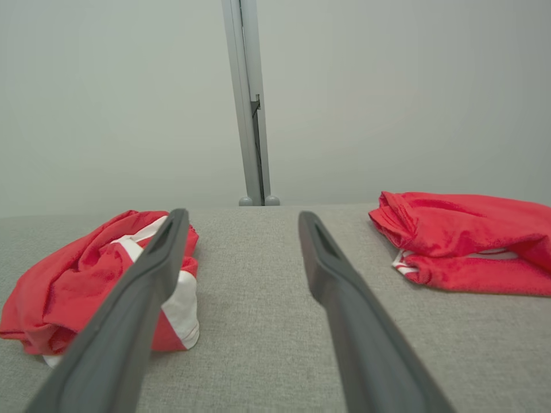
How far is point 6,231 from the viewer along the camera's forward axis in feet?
1.43

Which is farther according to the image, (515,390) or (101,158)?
(101,158)

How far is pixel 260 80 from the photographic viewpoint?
618 millimetres

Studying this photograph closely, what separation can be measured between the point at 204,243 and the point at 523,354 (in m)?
0.31

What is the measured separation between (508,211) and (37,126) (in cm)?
102.1

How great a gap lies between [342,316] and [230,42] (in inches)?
25.39

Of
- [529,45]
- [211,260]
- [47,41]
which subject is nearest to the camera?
[211,260]

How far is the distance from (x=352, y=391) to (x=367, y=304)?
0.02 m

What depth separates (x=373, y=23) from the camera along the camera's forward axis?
553 mm

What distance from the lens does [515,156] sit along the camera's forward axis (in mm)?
654

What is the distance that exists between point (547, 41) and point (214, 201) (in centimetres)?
78.1

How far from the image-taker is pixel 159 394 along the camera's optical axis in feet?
0.62

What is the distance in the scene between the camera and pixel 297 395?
190 millimetres

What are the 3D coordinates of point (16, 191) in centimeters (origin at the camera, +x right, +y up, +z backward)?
(-84.4, 4.8, -81.4)

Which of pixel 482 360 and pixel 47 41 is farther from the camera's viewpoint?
pixel 47 41

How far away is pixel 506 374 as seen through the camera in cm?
20.0

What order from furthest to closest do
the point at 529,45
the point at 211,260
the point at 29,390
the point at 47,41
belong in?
the point at 47,41 > the point at 529,45 > the point at 211,260 > the point at 29,390

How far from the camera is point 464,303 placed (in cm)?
25.6

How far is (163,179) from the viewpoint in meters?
0.75

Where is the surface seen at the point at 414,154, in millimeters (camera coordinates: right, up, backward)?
(314, 119, -671)

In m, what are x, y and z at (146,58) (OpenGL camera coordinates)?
(-0.295, 0.340, -0.605)

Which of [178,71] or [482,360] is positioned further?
[178,71]

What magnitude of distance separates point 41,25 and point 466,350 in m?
0.95
